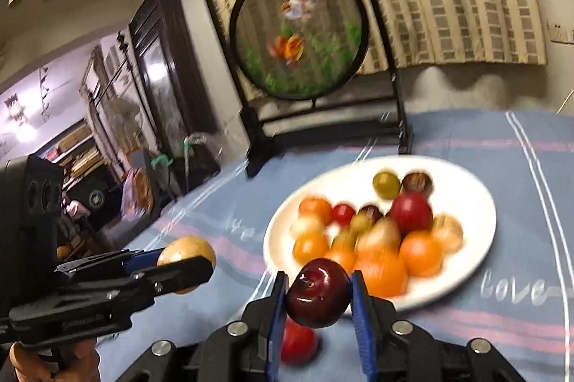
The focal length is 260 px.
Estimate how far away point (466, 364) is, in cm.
6.2
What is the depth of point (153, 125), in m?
1.655
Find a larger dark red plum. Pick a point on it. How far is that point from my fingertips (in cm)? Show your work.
Where the fingertips would meet: at (323, 284), depth ≈ 12.9 cm
Larger dark red plum: at (320, 292), depth ≈ 10.5 cm
Forward = object depth - fingertip depth = 10.5 - 12.9 = -2.4 cm
Right of the fingertips ≈ -0.1 cm
Down from the fingertips ≈ -0.3 cm
Straight-line distance = sqrt(forward^2 + right^2 + down^2) = sqrt((-2.4)^2 + (-0.1)^2 + (-0.3)^2) = 2.4 cm
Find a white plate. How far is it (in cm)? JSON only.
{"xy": [458, 194], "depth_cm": 28.0}
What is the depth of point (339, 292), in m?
0.107
